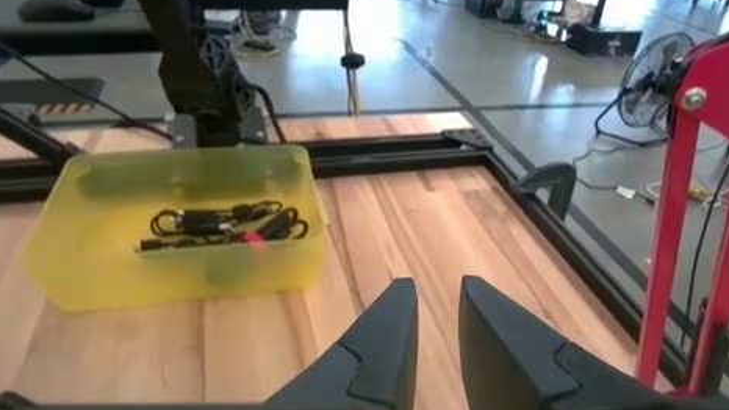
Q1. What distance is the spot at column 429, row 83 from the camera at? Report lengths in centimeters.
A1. The camera is 336.1 cm from the spot at column 429, row 83.

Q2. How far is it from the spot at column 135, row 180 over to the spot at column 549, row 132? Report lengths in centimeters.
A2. Close to 264.2 cm.

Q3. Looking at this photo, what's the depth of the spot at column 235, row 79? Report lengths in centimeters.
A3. The depth is 59.1 cm.

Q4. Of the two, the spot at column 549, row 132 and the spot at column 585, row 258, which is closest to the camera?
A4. Looks like the spot at column 585, row 258.

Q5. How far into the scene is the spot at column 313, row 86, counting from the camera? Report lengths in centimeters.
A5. The spot at column 313, row 86 sits about 323.1 cm away.

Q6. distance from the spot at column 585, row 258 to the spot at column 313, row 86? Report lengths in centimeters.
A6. I'd say 286.3 cm.

